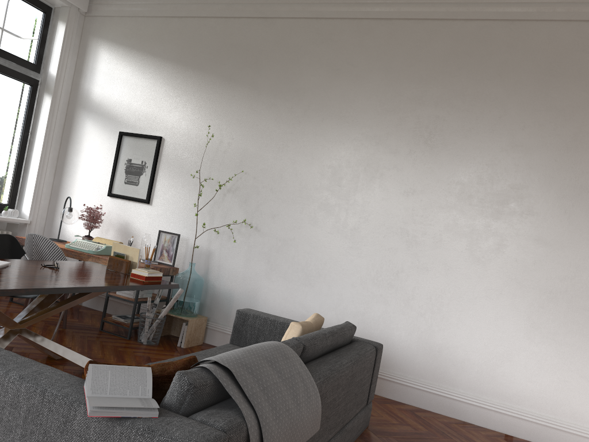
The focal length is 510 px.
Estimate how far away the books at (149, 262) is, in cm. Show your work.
Edges: (141, 263), (157, 262)
Actual size ~ 17.8 cm
Size in pixels = sqrt((157 - 141)**2 + (263 - 262)**2) = 16 px
Distance from the camera = focal length * actual size / size in pixels = 510 * 17.8 / 16 = 567.4 cm
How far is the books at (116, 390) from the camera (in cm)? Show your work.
Edges: (84, 390), (152, 390)
Actual size ~ 24.1 cm
Size in pixels = 152 - 84 = 68 px
Distance from the camera = focal length * actual size / size in pixels = 510 * 24.1 / 68 = 180.8 cm
